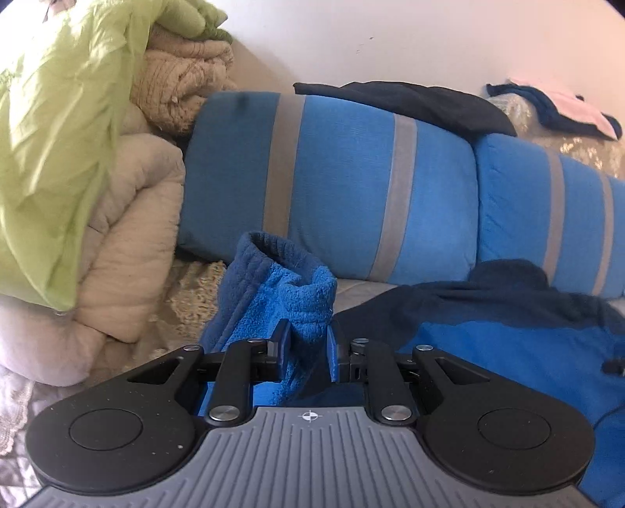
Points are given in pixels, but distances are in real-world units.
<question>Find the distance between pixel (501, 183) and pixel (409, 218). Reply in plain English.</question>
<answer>They're about 204 mm apart.</answer>
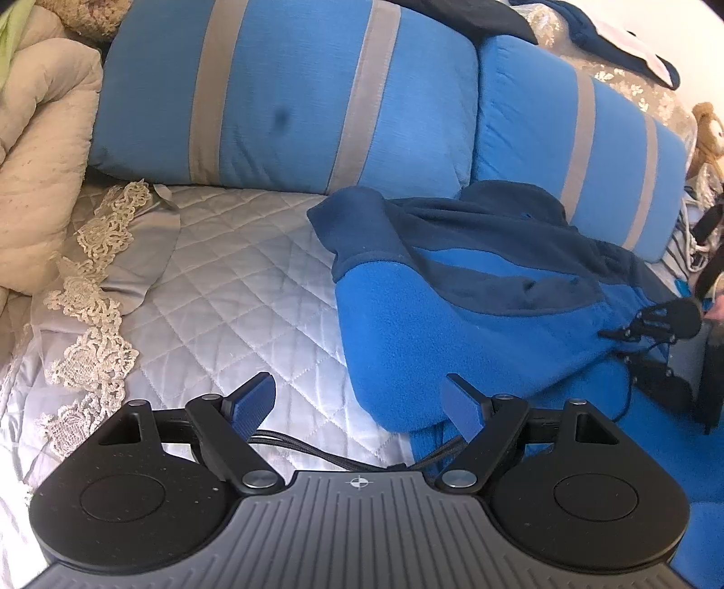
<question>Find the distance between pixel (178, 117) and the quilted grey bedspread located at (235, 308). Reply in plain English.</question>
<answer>They're about 243 mm apart.</answer>
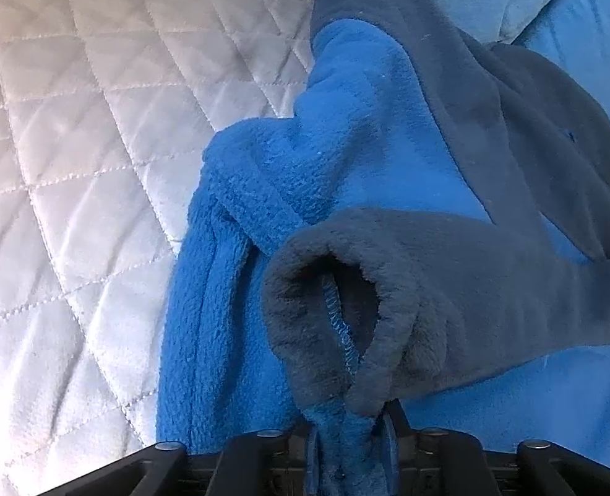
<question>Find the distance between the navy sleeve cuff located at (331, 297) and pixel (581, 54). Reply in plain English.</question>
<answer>They're about 356 mm apart.</answer>
